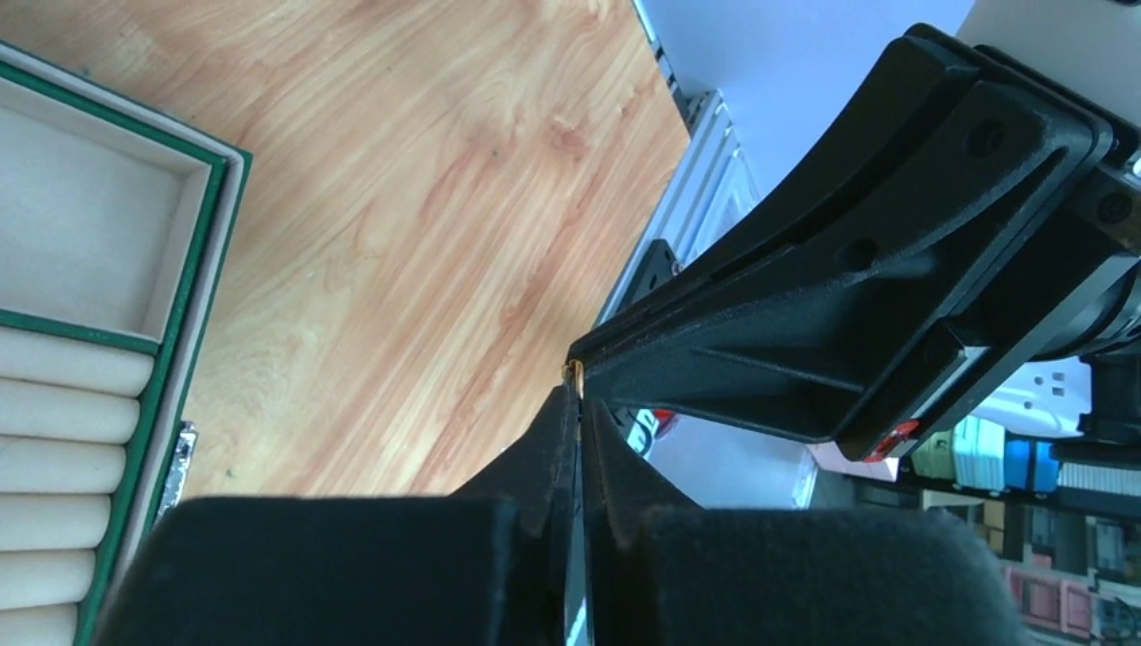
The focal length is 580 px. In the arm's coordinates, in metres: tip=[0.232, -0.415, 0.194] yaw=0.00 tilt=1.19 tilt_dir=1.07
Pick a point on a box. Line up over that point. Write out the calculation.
Box: pixel (120, 182)
Spot straight below the gripper: (272, 382)
Error right in the image ≈ -0.072 m
Error up in the image ≈ 0.066 m
Image right, in the arm's axes = (cos(yaw), sin(yaw)) = (cos(0.00), sin(0.00)) = (1.000, 0.000)
Image up, in the arm's axes = (-sin(yaw), cos(yaw)) = (0.000, 1.000)
Move = error right * image right + error up * image up = -0.072 * (1.000, 0.000) + 0.066 * (0.000, 1.000) = (-0.072, 0.066) m
New position = tip + move = (0.232, -0.415) + (-0.072, 0.066) = (0.160, -0.349) m
Length of the move = sqrt((-0.072)^2 + 0.066^2) = 0.098 m
Already lined up (within 0.02 m)? 0.098 >= 0.02, so no
